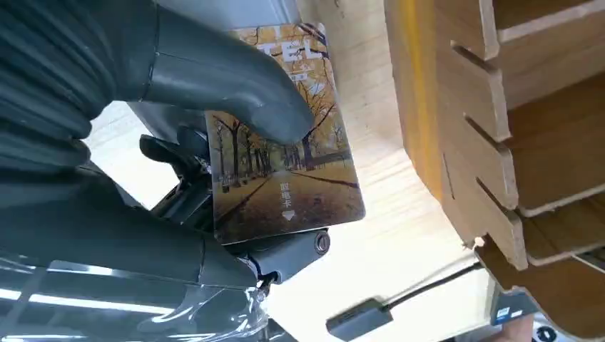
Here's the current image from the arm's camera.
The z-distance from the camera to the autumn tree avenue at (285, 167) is 121 mm.
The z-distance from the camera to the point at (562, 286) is 127 mm.
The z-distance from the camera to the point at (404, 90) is 176 mm.
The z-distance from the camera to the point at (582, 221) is 115 mm.
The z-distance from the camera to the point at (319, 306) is 364 mm.
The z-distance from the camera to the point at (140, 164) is 192 mm.
